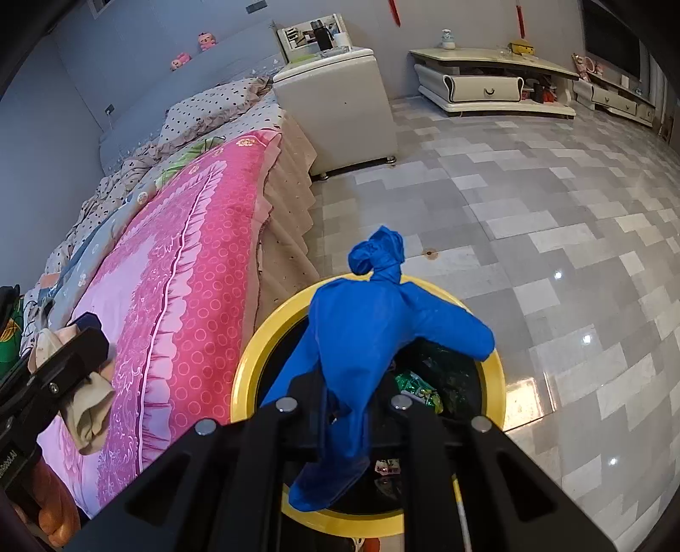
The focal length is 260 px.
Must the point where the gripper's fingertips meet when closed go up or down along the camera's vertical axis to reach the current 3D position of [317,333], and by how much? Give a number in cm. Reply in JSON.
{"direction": "up", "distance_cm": 2.0}

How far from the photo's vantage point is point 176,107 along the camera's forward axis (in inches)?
48.34

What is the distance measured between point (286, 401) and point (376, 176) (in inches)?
48.72

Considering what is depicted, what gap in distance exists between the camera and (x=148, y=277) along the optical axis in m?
0.36

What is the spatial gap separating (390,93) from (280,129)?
5.167 ft

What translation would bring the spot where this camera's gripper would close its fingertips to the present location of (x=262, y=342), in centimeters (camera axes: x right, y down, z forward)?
(-8.8, 2.3, 14.9)

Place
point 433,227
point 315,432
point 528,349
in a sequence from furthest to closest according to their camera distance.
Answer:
point 433,227 → point 528,349 → point 315,432

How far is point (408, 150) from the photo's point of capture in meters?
1.23

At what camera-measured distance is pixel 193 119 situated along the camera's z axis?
1.19 metres

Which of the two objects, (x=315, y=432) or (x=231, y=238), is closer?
(x=315, y=432)

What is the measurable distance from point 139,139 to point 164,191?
1696 millimetres

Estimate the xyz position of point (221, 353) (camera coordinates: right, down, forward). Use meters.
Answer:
(-0.140, 0.076, 0.281)

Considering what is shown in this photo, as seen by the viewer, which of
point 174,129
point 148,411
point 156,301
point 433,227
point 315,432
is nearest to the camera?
point 315,432

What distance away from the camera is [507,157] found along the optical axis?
1012 mm

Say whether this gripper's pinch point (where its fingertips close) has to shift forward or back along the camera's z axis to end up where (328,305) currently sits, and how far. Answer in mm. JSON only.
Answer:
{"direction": "back", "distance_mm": 26}

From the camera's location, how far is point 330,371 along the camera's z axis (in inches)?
3.49

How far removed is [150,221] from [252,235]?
0.40 meters

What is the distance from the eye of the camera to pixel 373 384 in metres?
0.08

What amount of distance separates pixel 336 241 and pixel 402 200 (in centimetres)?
32.8

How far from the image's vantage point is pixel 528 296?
2.128 feet

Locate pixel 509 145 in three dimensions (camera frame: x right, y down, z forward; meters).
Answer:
(0.949, -0.805, 1.063)

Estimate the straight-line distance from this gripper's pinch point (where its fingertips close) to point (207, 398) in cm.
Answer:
20.0

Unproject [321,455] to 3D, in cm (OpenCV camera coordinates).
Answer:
(-0.6, 4.9, 6.5)

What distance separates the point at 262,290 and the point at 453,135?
145.0cm

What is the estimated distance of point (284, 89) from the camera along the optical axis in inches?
33.16

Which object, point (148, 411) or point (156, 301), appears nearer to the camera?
point (148, 411)

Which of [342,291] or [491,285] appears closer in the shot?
[342,291]
